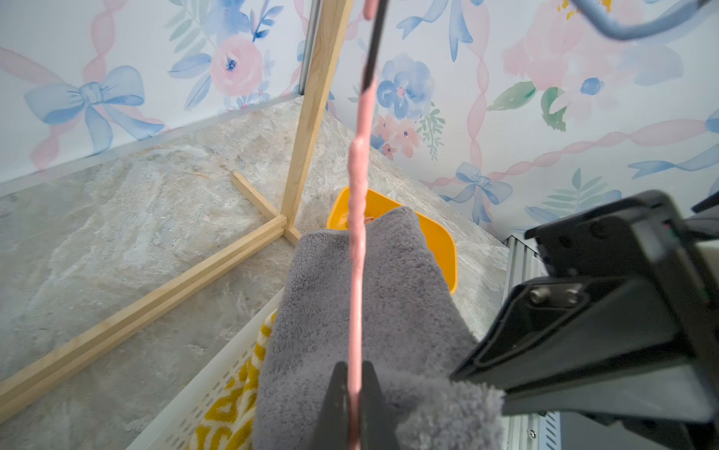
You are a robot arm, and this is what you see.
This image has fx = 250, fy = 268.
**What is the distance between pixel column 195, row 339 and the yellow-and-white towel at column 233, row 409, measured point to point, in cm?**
12.8 cm

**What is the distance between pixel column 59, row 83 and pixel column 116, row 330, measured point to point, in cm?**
34.0 cm

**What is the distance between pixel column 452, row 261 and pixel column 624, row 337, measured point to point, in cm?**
38.9 cm

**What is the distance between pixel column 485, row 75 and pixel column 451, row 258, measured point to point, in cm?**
39.3 cm

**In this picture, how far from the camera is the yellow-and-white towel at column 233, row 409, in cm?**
21.9 cm

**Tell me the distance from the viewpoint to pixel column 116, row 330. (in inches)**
10.2 in

